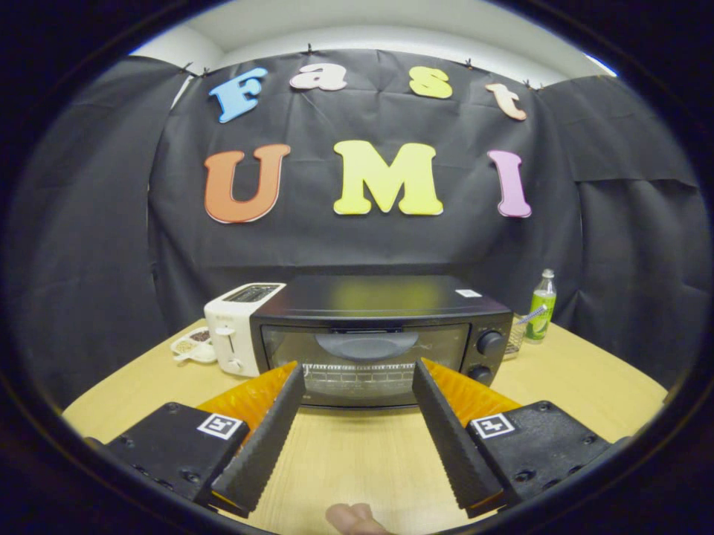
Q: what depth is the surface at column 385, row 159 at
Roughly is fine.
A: The camera is 70 cm from the surface at column 385, row 159.
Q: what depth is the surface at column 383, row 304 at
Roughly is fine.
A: The camera is 29 cm from the surface at column 383, row 304.
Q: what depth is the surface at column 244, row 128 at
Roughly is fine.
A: The camera is 67 cm from the surface at column 244, row 128.
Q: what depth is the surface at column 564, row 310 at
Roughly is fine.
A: The camera is 72 cm from the surface at column 564, row 310.
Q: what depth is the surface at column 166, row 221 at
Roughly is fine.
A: The camera is 63 cm from the surface at column 166, row 221.
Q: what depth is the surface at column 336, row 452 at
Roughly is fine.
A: The camera is 20 cm from the surface at column 336, row 452.
